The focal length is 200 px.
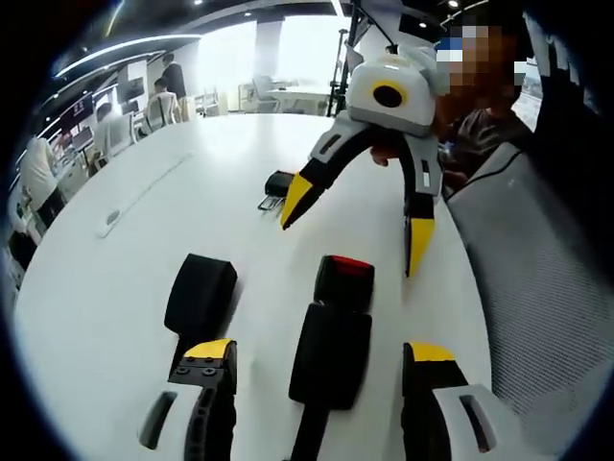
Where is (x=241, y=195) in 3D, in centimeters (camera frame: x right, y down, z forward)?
(-11.3, -7.5, 28.5)

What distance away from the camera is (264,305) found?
0.18 meters

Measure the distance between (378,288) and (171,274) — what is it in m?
0.23

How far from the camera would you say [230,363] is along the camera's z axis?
0.08 meters

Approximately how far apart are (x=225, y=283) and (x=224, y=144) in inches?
16.56

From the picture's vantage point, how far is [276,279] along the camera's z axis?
0.651 ft

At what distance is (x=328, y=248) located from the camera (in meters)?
0.23

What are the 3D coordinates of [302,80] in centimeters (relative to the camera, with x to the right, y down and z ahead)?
(-27.7, -330.2, 307.4)

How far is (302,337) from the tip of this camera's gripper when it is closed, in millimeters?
28

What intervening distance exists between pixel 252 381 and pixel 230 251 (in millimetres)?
141

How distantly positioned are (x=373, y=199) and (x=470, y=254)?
0.583ft

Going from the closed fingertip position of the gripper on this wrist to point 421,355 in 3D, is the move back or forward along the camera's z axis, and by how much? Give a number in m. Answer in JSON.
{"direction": "back", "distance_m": 0.032}

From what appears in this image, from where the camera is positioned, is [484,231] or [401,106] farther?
[484,231]

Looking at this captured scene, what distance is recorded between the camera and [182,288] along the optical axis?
148 millimetres

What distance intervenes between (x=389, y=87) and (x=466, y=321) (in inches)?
9.69

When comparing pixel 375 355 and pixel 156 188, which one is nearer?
pixel 375 355

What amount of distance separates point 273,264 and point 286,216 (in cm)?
5.5

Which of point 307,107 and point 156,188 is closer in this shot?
point 156,188

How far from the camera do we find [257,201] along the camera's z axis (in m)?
0.28

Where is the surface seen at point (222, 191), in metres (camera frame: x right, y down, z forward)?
(-0.150, -0.086, 0.291)

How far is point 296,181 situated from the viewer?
181 mm

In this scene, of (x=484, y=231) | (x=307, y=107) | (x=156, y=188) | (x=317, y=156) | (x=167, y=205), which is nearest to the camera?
(x=317, y=156)

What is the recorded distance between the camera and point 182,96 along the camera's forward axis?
80.07 inches

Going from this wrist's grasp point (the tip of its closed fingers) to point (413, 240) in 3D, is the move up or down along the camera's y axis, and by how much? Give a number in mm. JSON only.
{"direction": "up", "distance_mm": 63}

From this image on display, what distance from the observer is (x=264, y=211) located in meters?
0.27

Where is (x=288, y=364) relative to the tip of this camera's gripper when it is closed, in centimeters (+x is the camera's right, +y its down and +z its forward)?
(-2.7, 3.9, 3.0)

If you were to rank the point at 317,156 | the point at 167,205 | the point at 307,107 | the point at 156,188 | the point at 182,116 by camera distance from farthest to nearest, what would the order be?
the point at 182,116 → the point at 307,107 → the point at 156,188 → the point at 167,205 → the point at 317,156
